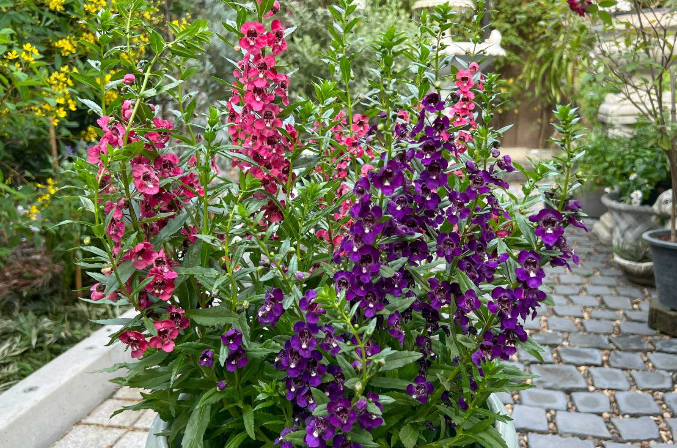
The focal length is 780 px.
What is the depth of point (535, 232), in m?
0.96
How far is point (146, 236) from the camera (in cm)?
100.6
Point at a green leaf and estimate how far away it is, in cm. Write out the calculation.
Location: (213, 316)
Opposite edges: (188, 315), (239, 316)
Size in pixels = √((239 − 188)² + (316 − 315)²) = 51 px
Physical size ≈ 6.5 cm
Distance from the camera = focal length × physical size / size in pixels = 780 × 6.5 / 51 = 99.4 cm
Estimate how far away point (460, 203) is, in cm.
98.2
